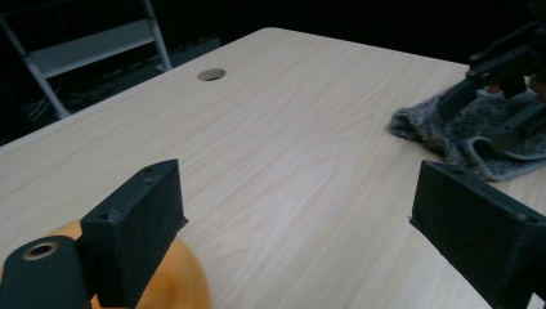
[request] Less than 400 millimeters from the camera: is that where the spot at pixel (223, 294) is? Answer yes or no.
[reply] yes
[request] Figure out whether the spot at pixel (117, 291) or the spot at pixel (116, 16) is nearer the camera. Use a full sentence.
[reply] The spot at pixel (116, 16) and the spot at pixel (117, 291) differ in depth, and the closer of them is the spot at pixel (117, 291).
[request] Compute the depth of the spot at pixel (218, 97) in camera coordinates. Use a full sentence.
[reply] The spot at pixel (218, 97) sits 422 millimeters from the camera.
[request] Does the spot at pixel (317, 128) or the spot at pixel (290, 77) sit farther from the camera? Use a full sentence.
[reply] From the camera's viewpoint, the farther of the spot at pixel (317, 128) and the spot at pixel (290, 77) is the spot at pixel (290, 77).
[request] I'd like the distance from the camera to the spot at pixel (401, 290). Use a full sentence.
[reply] In camera coordinates, the spot at pixel (401, 290) has a depth of 196 millimeters.
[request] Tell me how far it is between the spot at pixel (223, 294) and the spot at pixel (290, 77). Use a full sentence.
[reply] The direct distance between the spot at pixel (223, 294) and the spot at pixel (290, 77) works out to 341 millimeters.
